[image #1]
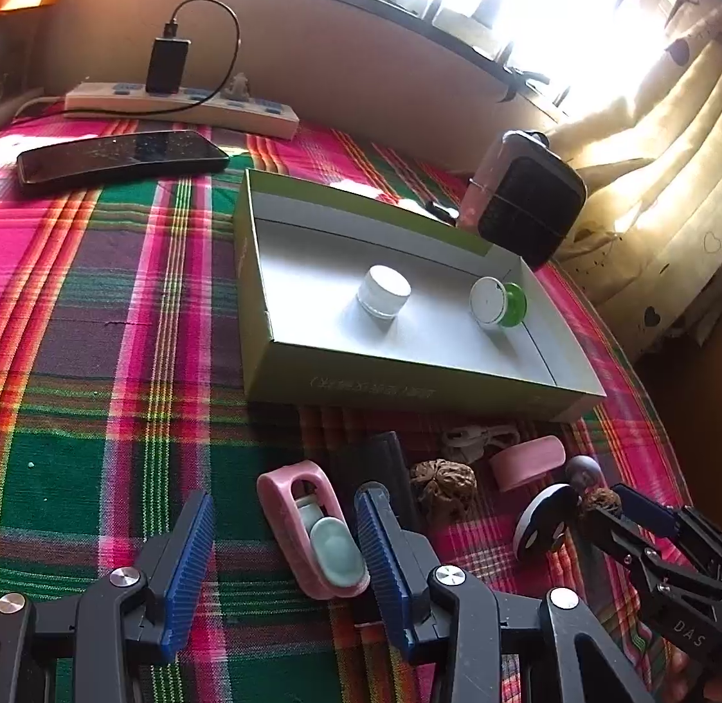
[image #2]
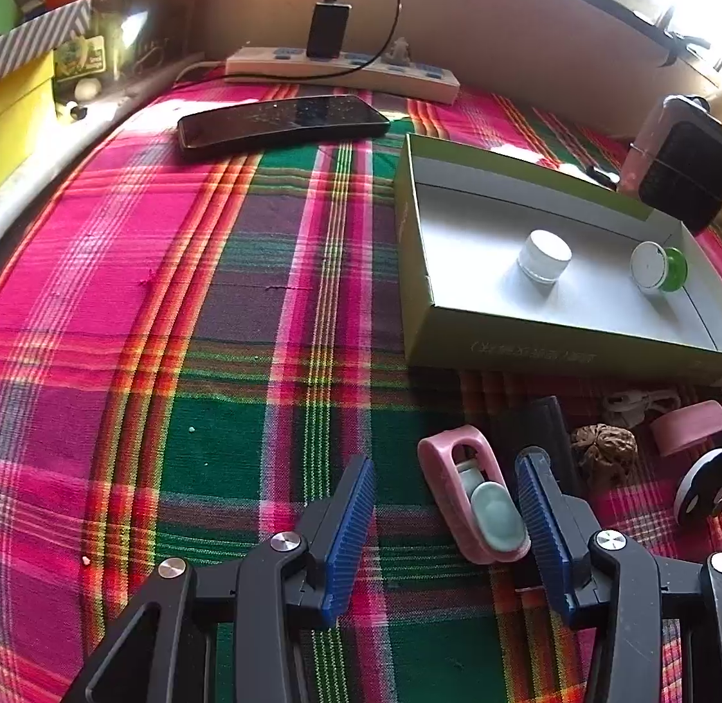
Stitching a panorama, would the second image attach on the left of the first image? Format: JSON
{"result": "yes"}
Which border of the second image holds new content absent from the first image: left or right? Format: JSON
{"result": "left"}
